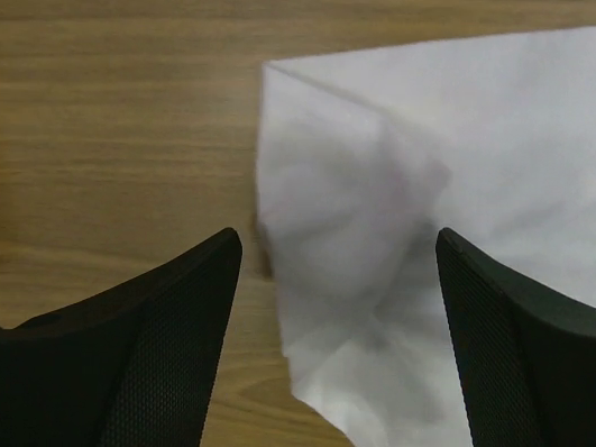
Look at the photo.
In which lateral direction, left or right, does the white cloth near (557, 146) sit relative to the gripper? Tell me briefly.
Looks like right.
The white cloth — how far ahead of the fingertips along the approach axis (millimeters)? Tell me briefly.
The white cloth: 22 mm.
